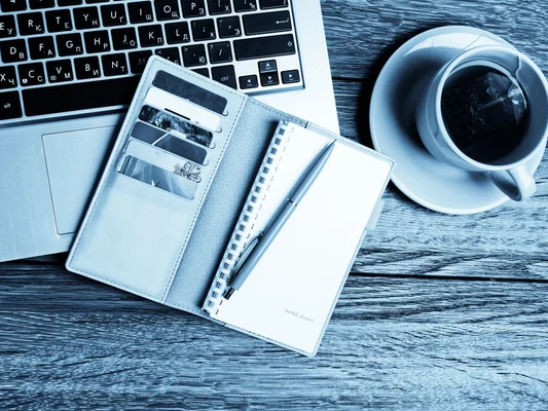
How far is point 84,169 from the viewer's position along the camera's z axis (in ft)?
1.65

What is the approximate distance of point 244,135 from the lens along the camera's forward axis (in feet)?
1.72

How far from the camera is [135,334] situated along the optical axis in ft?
1.81

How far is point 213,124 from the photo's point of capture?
514 millimetres

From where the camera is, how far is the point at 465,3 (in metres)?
0.60

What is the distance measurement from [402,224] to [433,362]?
0.48ft

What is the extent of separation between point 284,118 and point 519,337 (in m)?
0.34

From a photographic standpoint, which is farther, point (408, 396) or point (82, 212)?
point (408, 396)

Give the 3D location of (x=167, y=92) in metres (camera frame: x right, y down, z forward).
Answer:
(-0.09, -0.10, 0.50)

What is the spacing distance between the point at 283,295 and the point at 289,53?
8.7 inches

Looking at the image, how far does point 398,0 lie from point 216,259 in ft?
1.05

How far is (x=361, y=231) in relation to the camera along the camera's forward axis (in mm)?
539

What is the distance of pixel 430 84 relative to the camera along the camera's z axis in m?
0.51

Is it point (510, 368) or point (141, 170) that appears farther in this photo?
point (510, 368)

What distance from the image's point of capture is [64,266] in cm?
54

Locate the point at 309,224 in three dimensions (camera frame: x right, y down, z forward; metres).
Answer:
(0.03, 0.02, 0.53)

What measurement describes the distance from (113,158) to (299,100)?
18cm

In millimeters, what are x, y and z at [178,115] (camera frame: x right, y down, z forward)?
(-85, -80, 508)

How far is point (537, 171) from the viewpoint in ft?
1.99

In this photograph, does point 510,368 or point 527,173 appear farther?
point 510,368
